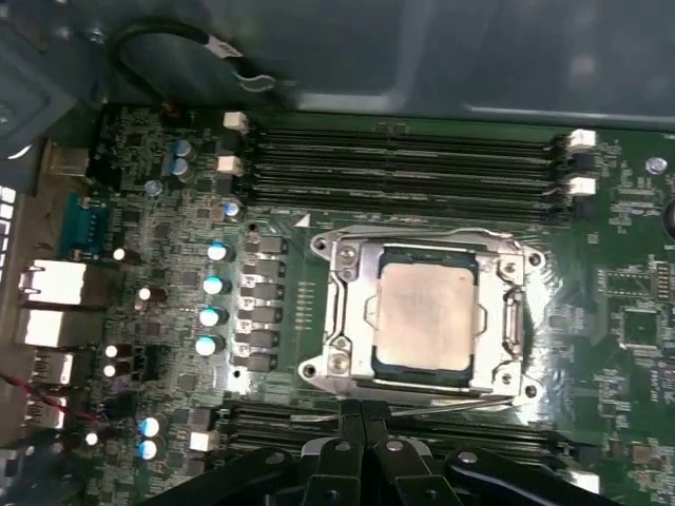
range to the metal-framed socket at (339,306): 0.183 metres
depth of point (244,244): 0.194 metres
depth at the cpu at (424,314): 0.177 metres
point (306,72) depth: 0.177 metres
